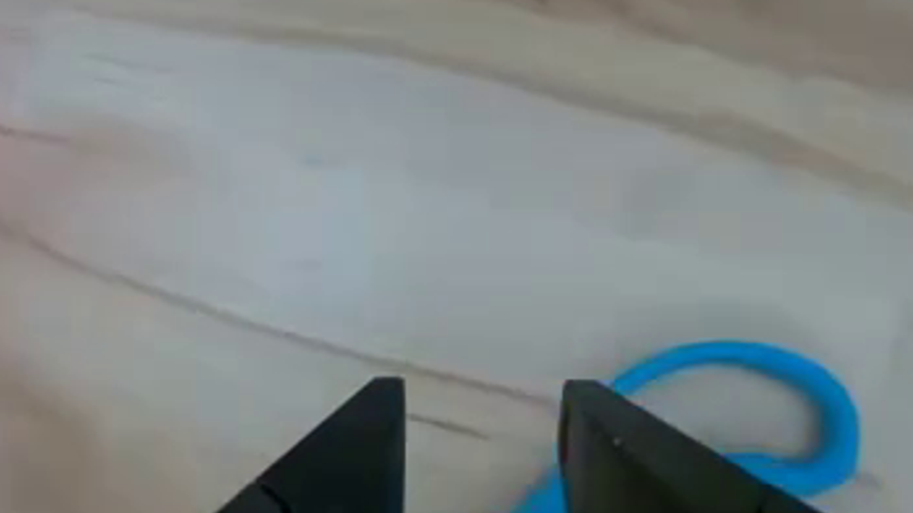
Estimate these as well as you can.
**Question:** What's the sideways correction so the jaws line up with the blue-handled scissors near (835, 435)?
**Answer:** 7.1 cm to the right, more or less.

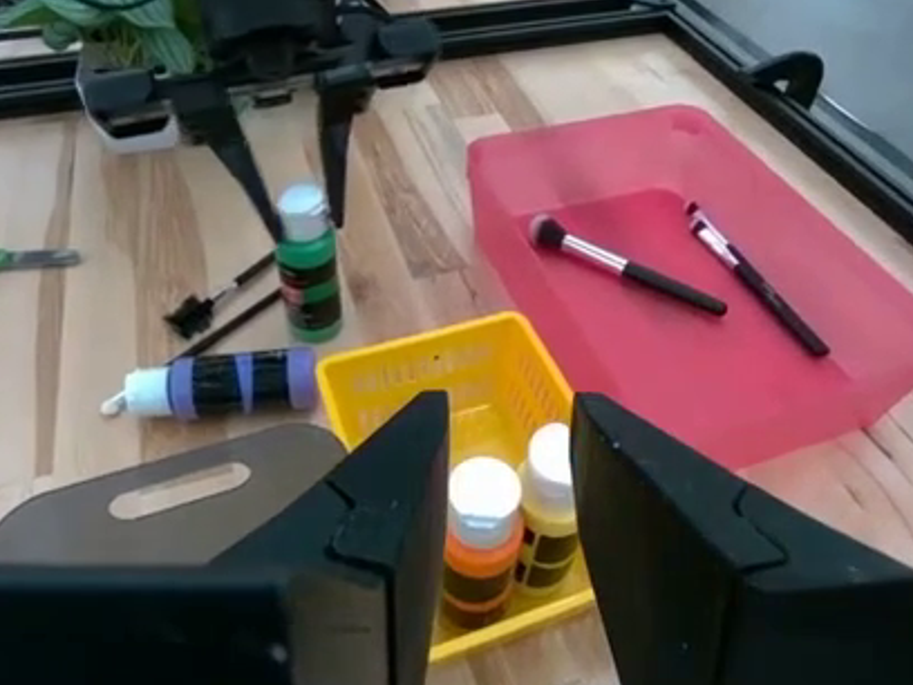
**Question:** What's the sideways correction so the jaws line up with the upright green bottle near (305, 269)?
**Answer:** 8.7 cm to the left, more or less.

